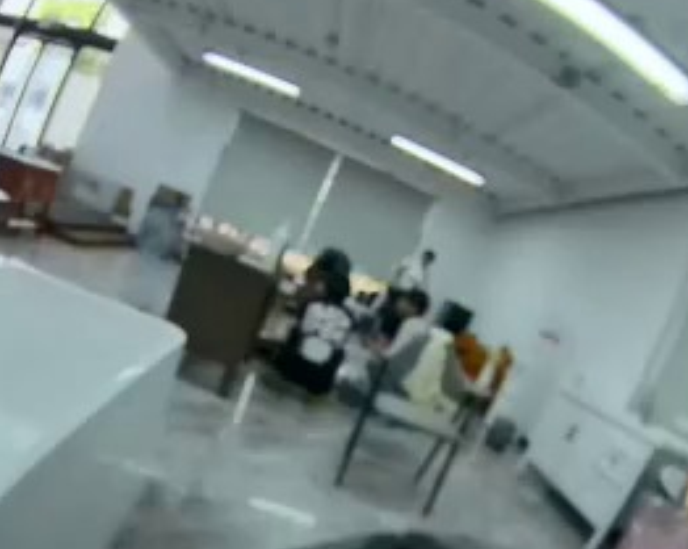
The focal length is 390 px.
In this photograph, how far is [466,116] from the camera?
4130mm

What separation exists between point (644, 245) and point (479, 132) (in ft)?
7.312

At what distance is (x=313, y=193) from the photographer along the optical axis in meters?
6.102

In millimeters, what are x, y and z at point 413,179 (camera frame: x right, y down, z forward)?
(1034, -1458, 5978)

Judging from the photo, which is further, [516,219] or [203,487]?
[516,219]

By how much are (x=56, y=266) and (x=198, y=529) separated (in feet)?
10.113

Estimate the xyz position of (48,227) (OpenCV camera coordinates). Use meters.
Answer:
(-3.350, -0.629, 4.105)

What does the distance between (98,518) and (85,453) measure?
0.308m

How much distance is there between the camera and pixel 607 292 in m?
3.160

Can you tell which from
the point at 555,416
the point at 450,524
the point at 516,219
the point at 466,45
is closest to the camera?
the point at 450,524

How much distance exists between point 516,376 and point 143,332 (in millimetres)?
3298

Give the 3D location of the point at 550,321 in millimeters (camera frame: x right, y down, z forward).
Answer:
(2061, 433, 3614)

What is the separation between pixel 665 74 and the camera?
1.613m

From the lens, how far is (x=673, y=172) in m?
2.522

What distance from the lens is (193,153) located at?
19.842 feet

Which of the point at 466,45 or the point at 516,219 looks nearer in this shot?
the point at 466,45

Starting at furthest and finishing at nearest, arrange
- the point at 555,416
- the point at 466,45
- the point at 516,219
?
the point at 516,219 → the point at 466,45 → the point at 555,416

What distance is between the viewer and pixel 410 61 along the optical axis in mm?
3562

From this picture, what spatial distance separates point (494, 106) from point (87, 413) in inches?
158.45

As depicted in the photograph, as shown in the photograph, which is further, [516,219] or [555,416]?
[516,219]

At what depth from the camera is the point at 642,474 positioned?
5.315ft

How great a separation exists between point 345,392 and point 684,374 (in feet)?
8.257

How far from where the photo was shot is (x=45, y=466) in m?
0.475
